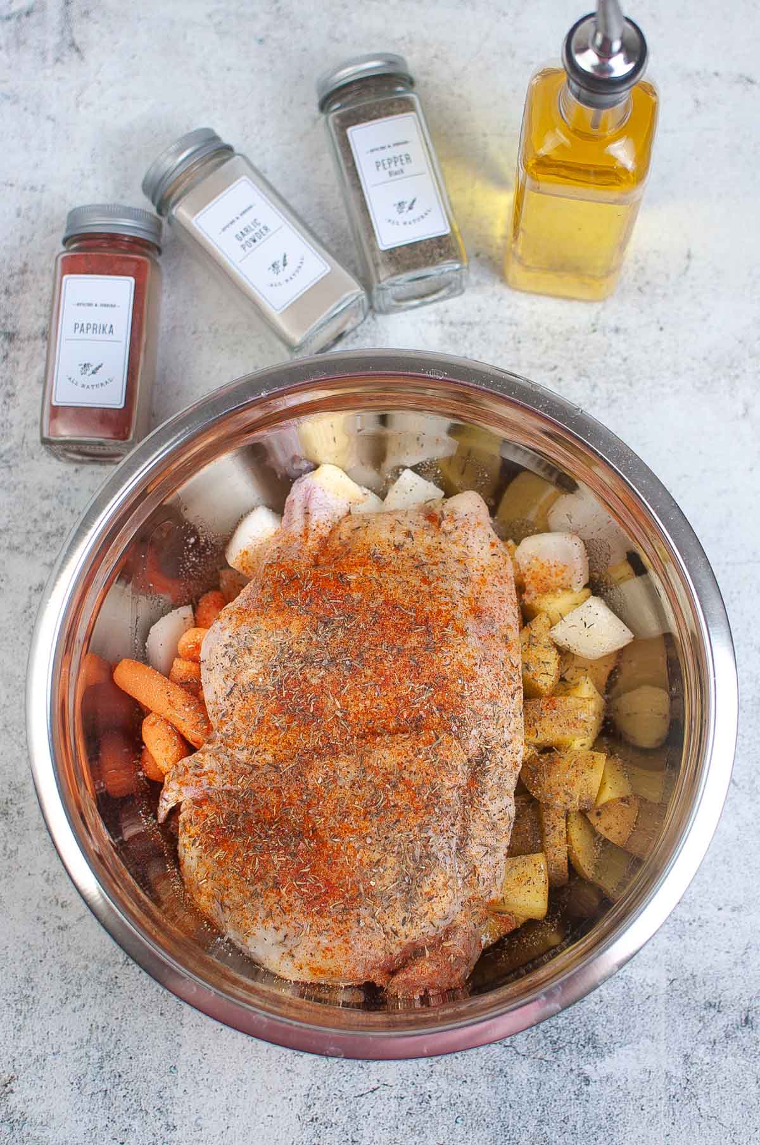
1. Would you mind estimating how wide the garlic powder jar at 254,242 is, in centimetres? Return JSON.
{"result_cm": 4.1}
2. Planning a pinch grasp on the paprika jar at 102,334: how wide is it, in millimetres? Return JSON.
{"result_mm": 48}
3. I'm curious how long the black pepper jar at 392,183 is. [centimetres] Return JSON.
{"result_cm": 11.3}
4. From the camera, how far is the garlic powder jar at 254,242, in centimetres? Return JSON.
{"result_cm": 52.6}
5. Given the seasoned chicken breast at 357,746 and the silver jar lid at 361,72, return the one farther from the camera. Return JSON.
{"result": "silver jar lid"}
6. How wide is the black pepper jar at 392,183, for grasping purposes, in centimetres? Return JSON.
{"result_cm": 4.3}
